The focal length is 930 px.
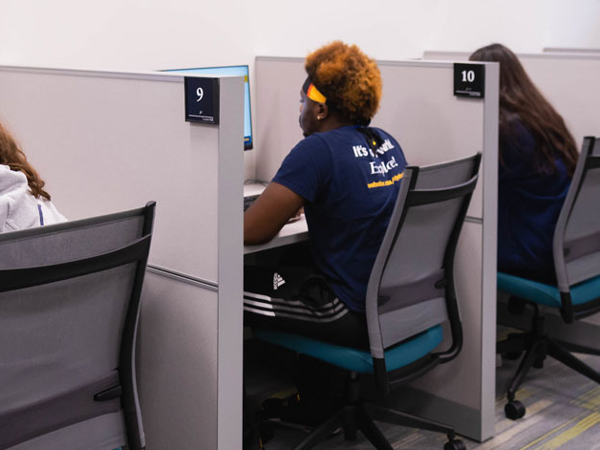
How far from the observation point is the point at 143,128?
2.08 metres

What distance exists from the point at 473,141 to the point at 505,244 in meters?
0.57

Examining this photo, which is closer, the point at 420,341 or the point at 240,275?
the point at 240,275

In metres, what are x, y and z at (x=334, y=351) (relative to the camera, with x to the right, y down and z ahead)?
(0.09, 0.32, 2.40)

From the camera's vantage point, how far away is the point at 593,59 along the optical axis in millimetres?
3348

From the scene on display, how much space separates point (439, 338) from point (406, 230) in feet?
1.41

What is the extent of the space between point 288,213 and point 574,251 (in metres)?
1.07

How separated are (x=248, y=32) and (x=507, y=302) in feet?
4.53

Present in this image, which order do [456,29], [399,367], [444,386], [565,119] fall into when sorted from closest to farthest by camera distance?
[399,367]
[444,386]
[565,119]
[456,29]

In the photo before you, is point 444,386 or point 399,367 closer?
point 399,367

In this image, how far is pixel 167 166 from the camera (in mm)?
2035

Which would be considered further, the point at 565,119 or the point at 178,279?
the point at 565,119

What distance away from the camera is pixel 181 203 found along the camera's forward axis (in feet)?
6.64

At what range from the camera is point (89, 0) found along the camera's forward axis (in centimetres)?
285

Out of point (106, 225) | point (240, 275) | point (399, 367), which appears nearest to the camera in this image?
point (106, 225)

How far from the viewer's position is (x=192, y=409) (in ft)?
6.89

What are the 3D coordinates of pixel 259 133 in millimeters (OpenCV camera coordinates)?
(-149, -336, 3395)

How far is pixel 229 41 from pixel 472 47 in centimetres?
155

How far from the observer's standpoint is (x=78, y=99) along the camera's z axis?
2.24 metres

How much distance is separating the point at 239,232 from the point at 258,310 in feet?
1.61

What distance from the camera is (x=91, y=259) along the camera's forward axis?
153 centimetres

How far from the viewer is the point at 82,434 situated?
5.49ft

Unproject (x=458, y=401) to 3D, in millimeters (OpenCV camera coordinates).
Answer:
(477, 535, 2849)
